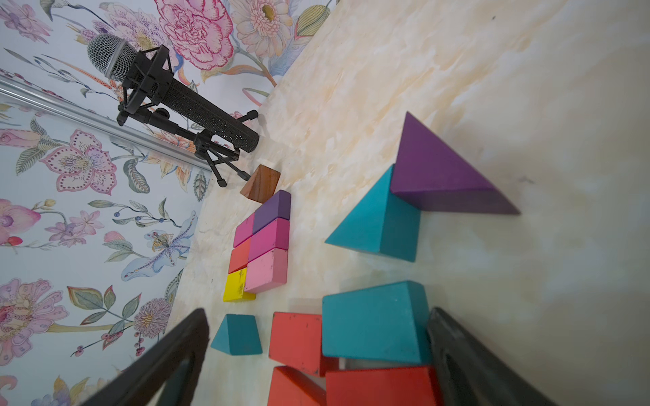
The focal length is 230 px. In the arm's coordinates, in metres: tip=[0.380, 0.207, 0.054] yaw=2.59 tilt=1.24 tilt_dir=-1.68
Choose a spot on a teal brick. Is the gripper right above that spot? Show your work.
Teal brick: at (372, 323)
Going straight down, the gripper lands at: (367, 328)
Error right in the image ≈ 0.004 m
Error up in the image ≈ 0.001 m
Image right, in the arm's axes = (cos(yaw), sin(yaw)) = (cos(2.59), sin(2.59)) = (-0.852, 0.524)
Image up, in the arm's axes = (-sin(yaw), cos(yaw)) = (-0.524, -0.852)
Move = error right · image right + error up · image up = 0.004 · (-0.852, 0.524) + 0.001 · (-0.524, -0.852) = (-0.004, 0.001) m
Goal = tip + move = (0.380, 0.207) + (-0.004, 0.001) = (0.376, 0.208) m
Distance to move = √((-0.004)² + 0.001²) = 0.004 m
Lined up (within 0.02 m)? 0.004 < 0.02, so yes
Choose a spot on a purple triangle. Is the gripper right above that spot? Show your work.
Purple triangle: at (432, 172)
Going straight down, the gripper lands at: (367, 328)
Error right in the image ≈ 0.055 m
Error up in the image ≈ 0.050 m
Image right, in the arm's axes = (cos(yaw), sin(yaw)) = (cos(2.59), sin(2.59)) = (-0.852, 0.524)
Image up, in the arm's axes = (-sin(yaw), cos(yaw)) = (-0.524, -0.852)
Move = error right · image right + error up · image up = 0.055 · (-0.852, 0.524) + 0.050 · (-0.524, -0.852) = (-0.073, -0.014) m
Goal = tip + move = (0.380, 0.207) + (-0.073, -0.014) = (0.307, 0.193) m
Distance to move = √((-0.073)² + (-0.014)²) = 0.074 m
Lined up (within 0.02 m)? 0.074 ≥ 0.02, so no
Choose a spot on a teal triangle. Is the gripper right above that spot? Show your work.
Teal triangle: at (372, 221)
Going straight down, the gripper lands at: (367, 328)
Error right in the image ≈ 0.022 m
Error up in the image ≈ 0.041 m
Image right, in the arm's axes = (cos(yaw), sin(yaw)) = (cos(2.59), sin(2.59)) = (-0.852, 0.524)
Image up, in the arm's axes = (-sin(yaw), cos(yaw)) = (-0.524, -0.852)
Move = error right · image right + error up · image up = 0.022 · (-0.852, 0.524) + 0.041 · (-0.524, -0.852) = (-0.040, -0.023) m
Goal = tip + move = (0.380, 0.207) + (-0.040, -0.023) = (0.340, 0.184) m
Distance to move = √((-0.040)² + (-0.023)²) = 0.046 m
Lined up (within 0.02 m)? 0.046 ≥ 0.02, so no
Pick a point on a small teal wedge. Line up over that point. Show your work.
Small teal wedge: at (237, 336)
Going straight down, the gripper lands at: (367, 328)
Error right in the image ≈ -0.144 m
Error up in the image ≈ -0.001 m
Image right, in the arm's axes = (cos(yaw), sin(yaw)) = (cos(2.59), sin(2.59)) = (-0.852, 0.524)
Image up, in the arm's axes = (-sin(yaw), cos(yaw)) = (-0.524, -0.852)
Move = error right · image right + error up · image up = -0.144 · (-0.852, 0.524) + (-0.001) · (-0.524, -0.852) = (0.123, -0.075) m
Goal = tip + move = (0.380, 0.207) + (0.123, -0.075) = (0.503, 0.132) m
Distance to move = √(0.123² + (-0.075)²) = 0.144 m
Lined up to begin with (within 0.02 m)? 0.144 ≥ 0.02, so no
